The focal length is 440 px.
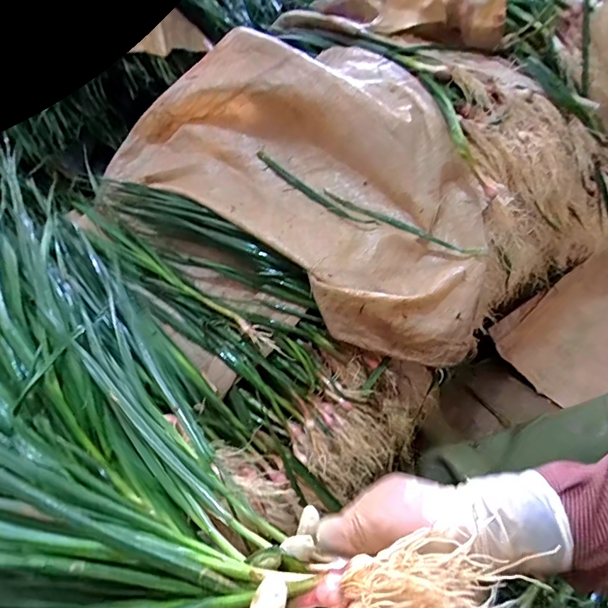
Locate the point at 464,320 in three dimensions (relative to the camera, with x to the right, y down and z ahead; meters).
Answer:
(0.178, 0.018, 0.490)

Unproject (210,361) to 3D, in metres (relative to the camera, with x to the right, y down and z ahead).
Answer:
(-0.108, 0.066, 0.506)

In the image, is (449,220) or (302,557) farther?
(449,220)

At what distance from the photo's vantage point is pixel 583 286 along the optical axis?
0.827 m

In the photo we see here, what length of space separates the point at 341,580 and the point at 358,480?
0.841ft

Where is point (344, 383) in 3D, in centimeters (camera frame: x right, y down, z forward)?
(4.6, 9.2, 51.1)

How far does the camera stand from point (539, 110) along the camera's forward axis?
55.3 centimetres

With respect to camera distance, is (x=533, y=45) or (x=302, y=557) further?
(x=533, y=45)

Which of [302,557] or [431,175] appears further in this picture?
[431,175]

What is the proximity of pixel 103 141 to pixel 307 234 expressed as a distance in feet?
1.403

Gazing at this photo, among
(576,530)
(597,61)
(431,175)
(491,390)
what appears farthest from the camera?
(491,390)

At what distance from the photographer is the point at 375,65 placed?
1.811 feet

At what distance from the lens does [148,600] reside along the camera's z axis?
0.916 ft

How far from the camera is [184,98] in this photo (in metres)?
0.588

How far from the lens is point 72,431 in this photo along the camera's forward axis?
0.395 m

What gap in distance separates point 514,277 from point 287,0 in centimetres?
71.7

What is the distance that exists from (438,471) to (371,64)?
1.774ft

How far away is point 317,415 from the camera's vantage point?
49.8 centimetres

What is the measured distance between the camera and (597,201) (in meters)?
0.694

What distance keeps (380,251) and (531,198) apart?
216 millimetres

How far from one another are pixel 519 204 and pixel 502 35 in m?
0.231

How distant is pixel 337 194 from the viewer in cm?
55.4

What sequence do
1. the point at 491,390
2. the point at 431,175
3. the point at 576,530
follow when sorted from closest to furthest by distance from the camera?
the point at 576,530
the point at 431,175
the point at 491,390
